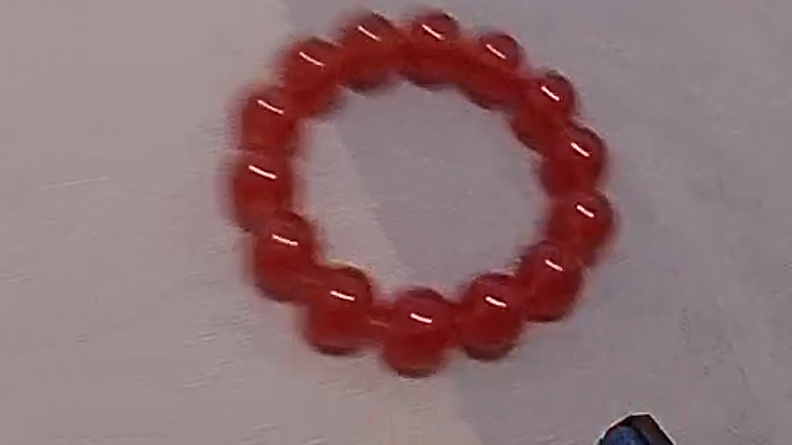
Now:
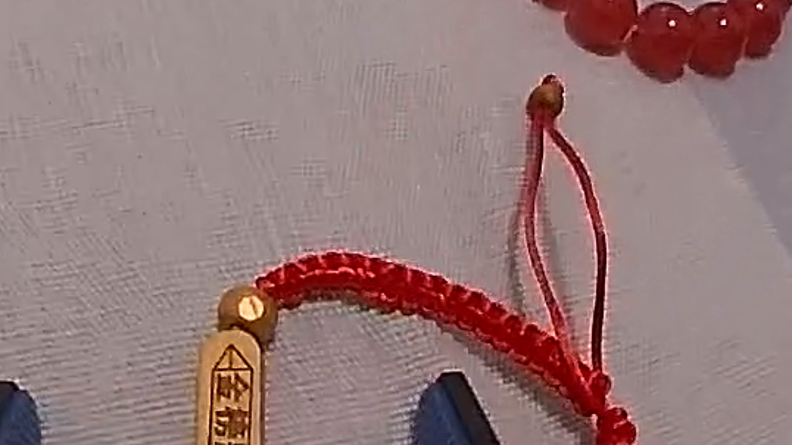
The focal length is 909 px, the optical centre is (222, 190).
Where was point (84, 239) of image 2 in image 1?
out of view
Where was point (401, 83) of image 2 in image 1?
[82, 433]
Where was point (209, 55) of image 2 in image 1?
out of view
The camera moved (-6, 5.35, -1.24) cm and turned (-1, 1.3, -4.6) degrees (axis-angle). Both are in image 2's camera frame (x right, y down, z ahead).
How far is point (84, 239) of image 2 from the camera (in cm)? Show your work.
Match in image 1: out of view, so can't triangulate
Depth by eye ≈ 13.6 cm
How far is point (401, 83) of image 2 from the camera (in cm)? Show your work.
Match in image 1: (82, 433)
Lens distortion: too large to triangulate
Depth by eye ≈ 15.5 cm
